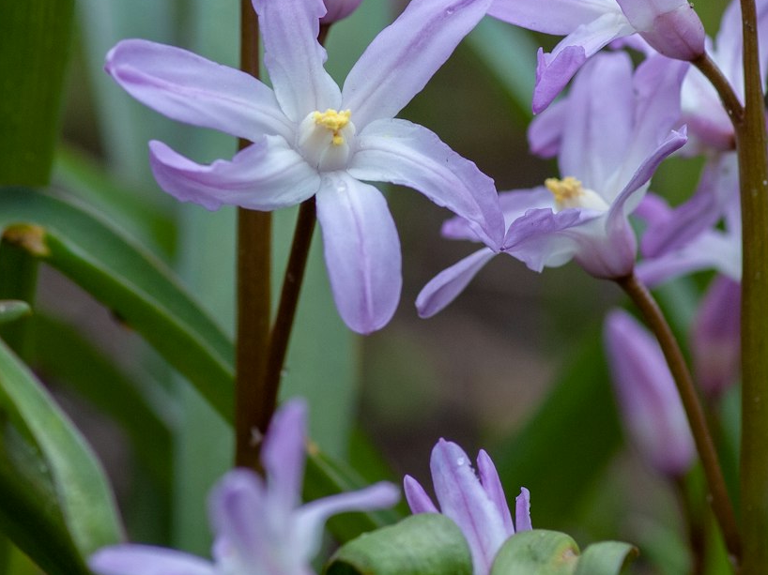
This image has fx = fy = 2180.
The estimated depth of the pointed petal near 292,24 from the camera is 17.5 centimetres.
